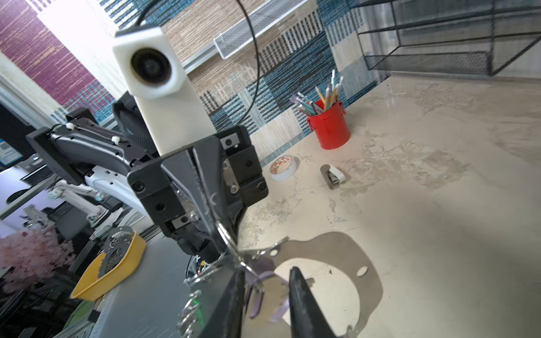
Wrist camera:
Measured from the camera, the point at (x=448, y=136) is 0.39 metres away.
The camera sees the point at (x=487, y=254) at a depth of 0.25 metres.
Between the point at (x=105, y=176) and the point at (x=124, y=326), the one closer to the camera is the point at (x=105, y=176).
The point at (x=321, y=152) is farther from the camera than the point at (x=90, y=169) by 0.22 metres.
